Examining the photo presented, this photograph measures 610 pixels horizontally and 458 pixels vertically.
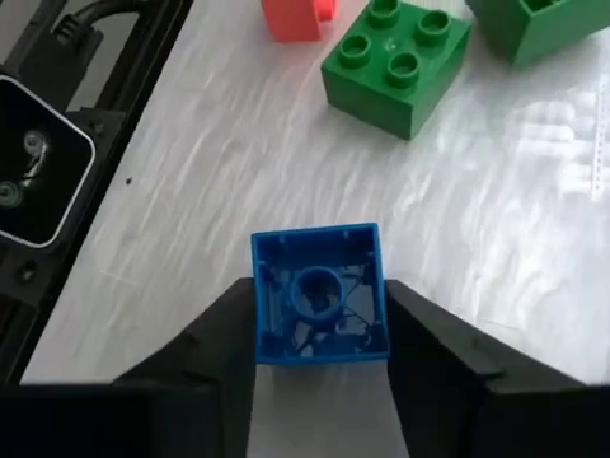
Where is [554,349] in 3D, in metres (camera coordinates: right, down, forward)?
(0.062, 0.030, 0.107)

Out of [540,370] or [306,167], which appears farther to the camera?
[306,167]

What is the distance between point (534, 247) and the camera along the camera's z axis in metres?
0.116

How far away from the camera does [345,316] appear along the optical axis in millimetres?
101

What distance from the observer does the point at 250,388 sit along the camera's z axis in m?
0.083

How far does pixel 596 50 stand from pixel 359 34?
7.4 cm

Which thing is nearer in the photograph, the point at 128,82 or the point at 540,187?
the point at 540,187

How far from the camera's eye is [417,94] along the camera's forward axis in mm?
118

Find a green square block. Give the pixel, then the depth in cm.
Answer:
(397, 62), 11.9 cm

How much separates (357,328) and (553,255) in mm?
58

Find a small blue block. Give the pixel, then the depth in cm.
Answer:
(317,295), 10.3 cm

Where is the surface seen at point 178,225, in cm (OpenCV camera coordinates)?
(-4.4, -0.1, 14.0)

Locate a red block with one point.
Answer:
(295, 15)

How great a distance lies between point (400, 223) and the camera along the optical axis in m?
0.125

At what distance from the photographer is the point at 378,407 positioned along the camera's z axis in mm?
110

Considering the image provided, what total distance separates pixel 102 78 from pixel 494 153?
15.2 centimetres

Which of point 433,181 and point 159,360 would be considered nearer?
point 159,360

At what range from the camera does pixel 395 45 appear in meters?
0.123

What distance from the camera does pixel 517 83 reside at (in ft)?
0.435
